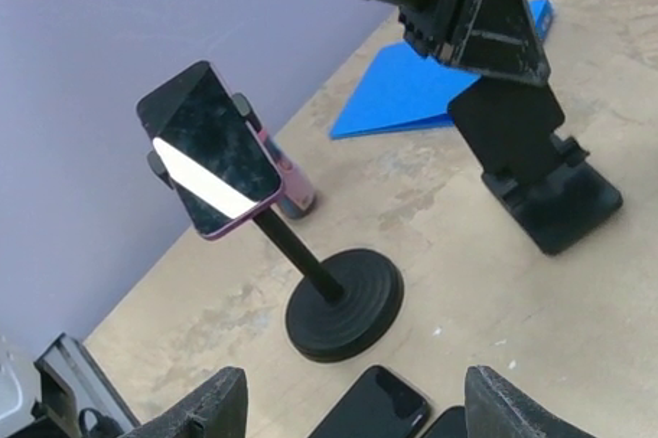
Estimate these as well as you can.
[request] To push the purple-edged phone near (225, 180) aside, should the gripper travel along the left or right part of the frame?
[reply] Left
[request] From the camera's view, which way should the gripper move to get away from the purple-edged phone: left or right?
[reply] Right
